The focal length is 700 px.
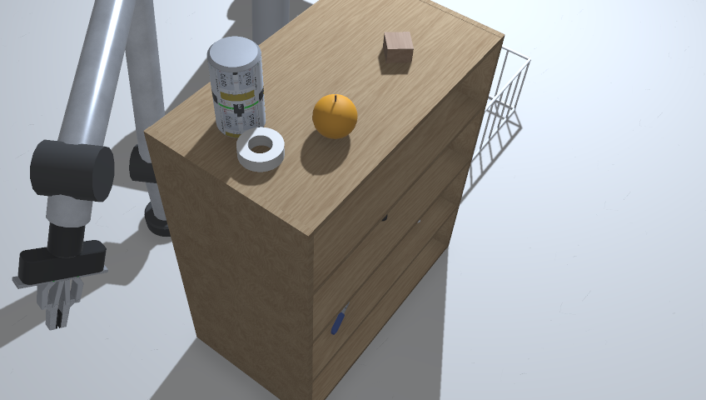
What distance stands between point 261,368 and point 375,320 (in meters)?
0.26

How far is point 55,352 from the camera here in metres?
1.34

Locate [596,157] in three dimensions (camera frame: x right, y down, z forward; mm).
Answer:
(600, -104, 1734)

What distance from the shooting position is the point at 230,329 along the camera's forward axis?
4.026ft

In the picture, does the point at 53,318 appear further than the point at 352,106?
Yes

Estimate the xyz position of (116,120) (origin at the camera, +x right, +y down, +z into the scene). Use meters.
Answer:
(-0.582, -0.196, 1.735)

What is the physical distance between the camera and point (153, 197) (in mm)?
1452

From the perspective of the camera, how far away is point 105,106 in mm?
971

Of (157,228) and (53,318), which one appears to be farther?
(157,228)

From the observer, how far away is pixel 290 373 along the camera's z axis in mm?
1180

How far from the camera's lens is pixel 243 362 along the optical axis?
1.30 m

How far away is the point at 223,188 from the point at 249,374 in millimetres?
548

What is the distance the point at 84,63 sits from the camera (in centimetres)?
98.9

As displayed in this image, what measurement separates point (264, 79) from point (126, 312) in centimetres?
64.7

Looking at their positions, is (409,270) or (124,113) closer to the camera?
(409,270)

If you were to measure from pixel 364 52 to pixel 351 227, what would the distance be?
26.4 centimetres

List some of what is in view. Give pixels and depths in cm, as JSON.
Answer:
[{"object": "can", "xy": [236, 85], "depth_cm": 85.6}, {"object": "block", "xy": [398, 47], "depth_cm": 102.8}]

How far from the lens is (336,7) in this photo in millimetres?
1123
